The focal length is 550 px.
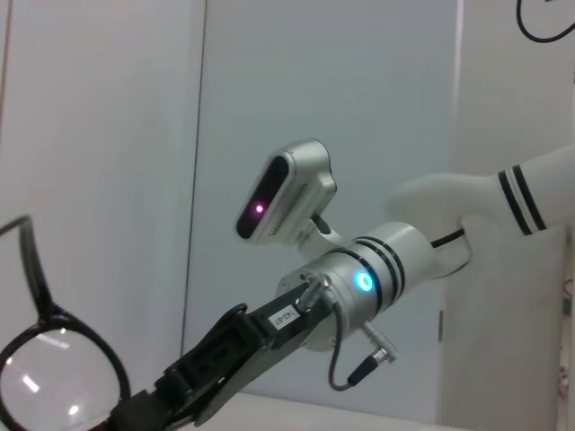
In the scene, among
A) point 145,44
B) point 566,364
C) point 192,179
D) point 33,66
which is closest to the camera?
point 33,66

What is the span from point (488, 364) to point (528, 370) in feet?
0.405

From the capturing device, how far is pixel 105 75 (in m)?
0.662

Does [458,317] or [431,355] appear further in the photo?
[458,317]

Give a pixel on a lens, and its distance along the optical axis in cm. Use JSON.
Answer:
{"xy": [54, 378], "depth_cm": 59.4}

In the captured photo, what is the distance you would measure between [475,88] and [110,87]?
1390 mm

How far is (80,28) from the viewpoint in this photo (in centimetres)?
61.7

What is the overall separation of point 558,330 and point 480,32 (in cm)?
99.0

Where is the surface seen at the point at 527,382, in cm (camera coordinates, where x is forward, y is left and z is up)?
(179.3, -79.7, -53.6)

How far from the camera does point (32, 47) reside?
1.800 feet

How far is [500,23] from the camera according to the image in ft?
5.740

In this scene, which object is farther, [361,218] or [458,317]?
[458,317]

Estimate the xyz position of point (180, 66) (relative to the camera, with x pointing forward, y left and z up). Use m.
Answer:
(0.832, 0.154, 0.229)

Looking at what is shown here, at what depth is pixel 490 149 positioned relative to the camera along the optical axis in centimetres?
173.5

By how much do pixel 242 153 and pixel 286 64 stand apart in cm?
15.4

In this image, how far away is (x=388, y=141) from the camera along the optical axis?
0.799m

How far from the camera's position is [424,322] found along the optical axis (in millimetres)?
765

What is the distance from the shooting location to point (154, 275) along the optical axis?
2.556ft
